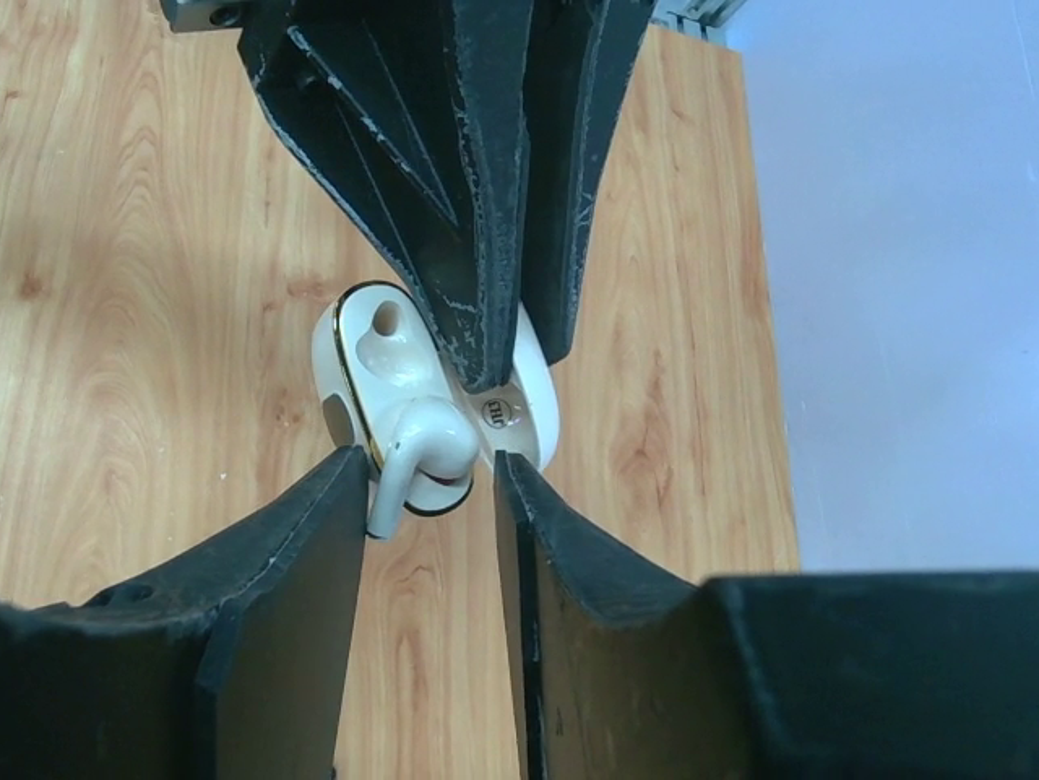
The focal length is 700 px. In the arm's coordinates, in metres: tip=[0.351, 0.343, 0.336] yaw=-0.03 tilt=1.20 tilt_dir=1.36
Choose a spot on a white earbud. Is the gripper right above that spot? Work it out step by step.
White earbud: at (422, 452)
Going straight down, the gripper lands at: (431, 470)
Offset right in the image ≈ -0.004 m
Offset up in the image ≈ 0.002 m
Image right, in the arm's axes = (cos(yaw), sin(yaw)) = (cos(-0.03), sin(-0.03)) = (1.000, -0.030)
Image up, in the arm's axes = (-sin(yaw), cos(yaw)) = (0.030, 1.000)
Move = offset right × image right + offset up × image up = -0.004 × (1.000, -0.030) + 0.002 × (0.030, 1.000) = (-0.004, 0.002) m
Goal = tip + move = (0.351, 0.343) + (-0.004, 0.002) = (0.347, 0.345) m
Length of the move = √((-0.004)² + 0.002²) = 0.004 m
Lined up (within 0.02 m)? 0.004 < 0.02, so yes
